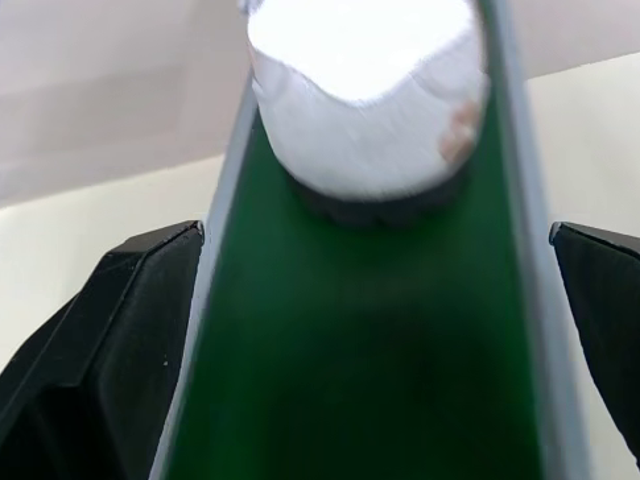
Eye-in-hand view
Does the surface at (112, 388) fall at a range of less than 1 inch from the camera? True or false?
false
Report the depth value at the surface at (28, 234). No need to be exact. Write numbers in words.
nine inches
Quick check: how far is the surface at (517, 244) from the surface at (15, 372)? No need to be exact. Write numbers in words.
four inches
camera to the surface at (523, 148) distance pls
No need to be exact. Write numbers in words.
six inches
